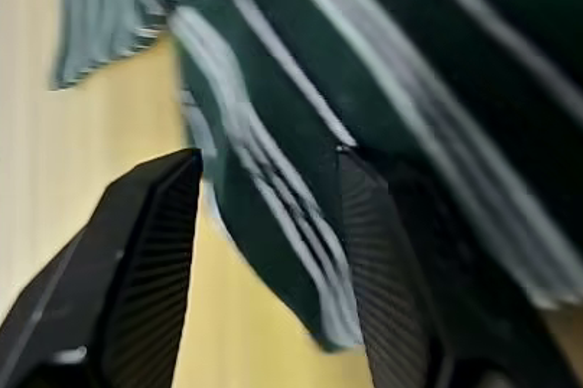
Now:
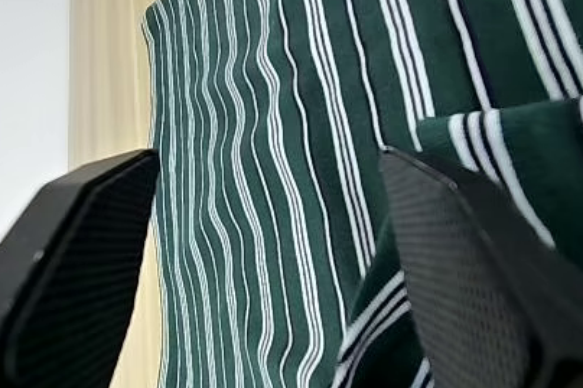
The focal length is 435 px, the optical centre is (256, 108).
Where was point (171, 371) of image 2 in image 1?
[63, 22]
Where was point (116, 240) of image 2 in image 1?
on the gripper
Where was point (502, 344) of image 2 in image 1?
on the gripper
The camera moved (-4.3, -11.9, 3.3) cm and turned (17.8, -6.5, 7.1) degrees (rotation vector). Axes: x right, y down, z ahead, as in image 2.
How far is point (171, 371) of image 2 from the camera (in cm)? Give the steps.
Same point in image 1: (63, 22)
Lens distortion: small
Corrected for the turn = (63, 22) rotated by (-17.8, 6.5, -7.1) degrees = (120, 179)
Disparity in y = 179 − 371 = -192 px
Pixels from centre = 179 − 108 = 71 px
Depth = (focal length × move down − pixels from centre × move ahead) ÷ disparity = (435 × (-11.9) − 71 × 3.3) ÷ (-192) = (-5176.5 − 234.3) ÷ (-192) = -5410.8 ÷ (-192) = 28.2 cm
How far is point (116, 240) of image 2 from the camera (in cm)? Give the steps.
Same point in image 1: it moves with the camera, so can't triangulate
Depth ≈ 7.7 cm
